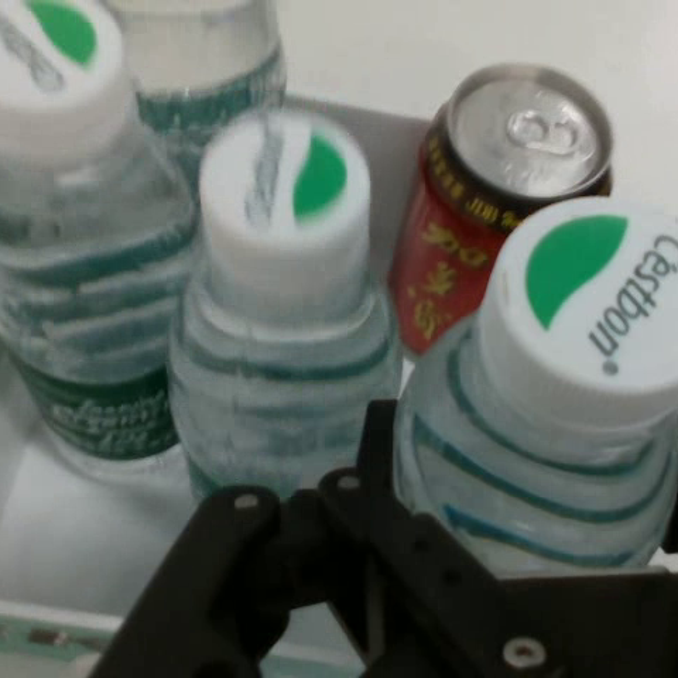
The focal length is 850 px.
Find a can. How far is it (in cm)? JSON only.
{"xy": [485, 211], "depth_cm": 26.4}
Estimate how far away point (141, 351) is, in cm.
23.0
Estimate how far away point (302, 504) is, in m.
0.15
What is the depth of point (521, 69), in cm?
28.3
